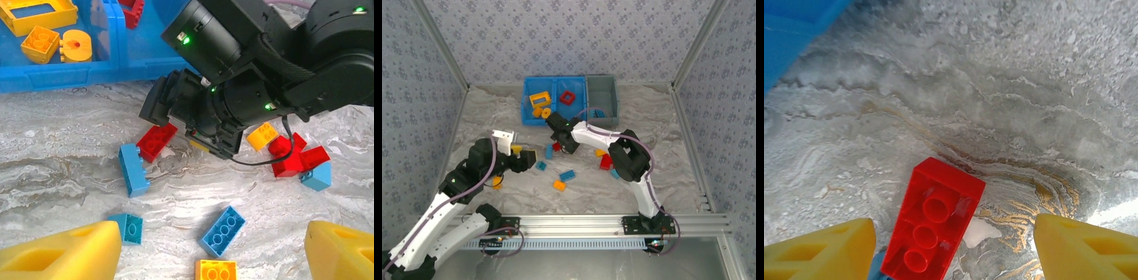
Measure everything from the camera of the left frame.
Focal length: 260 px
**Question:** to point at the orange brick located at x=215, y=274 how must the gripper move in left right and up down
Use a full sentence.
**Answer:** Before approaching the orange brick located at x=215, y=274, the arm must first move 0.2 inches to the right and 8.4 inches down.

**Question:** Do I correct left or right to get aligned with the blue brick located at x=222, y=230? Use a full sentence.
**Answer:** The lateral correction needed for the blue brick located at x=222, y=230 is to the right.

**Question:** how far ahead along the gripper direction is the orange brick located at x=215, y=274
Use a full sentence.
**Answer:** Moving straight along its axis, the tool tip reaches the level of the orange brick located at x=215, y=274 after 5.6 inches.

**Question:** How deep is the blue brick located at x=222, y=230 relative to the fingertips, in the gripper's pointing direction? Use a full sentence.
**Answer:** Projected onto the approach axis, the distance from the fingertips to the blue brick located at x=222, y=230 comes to 7.6 inches.

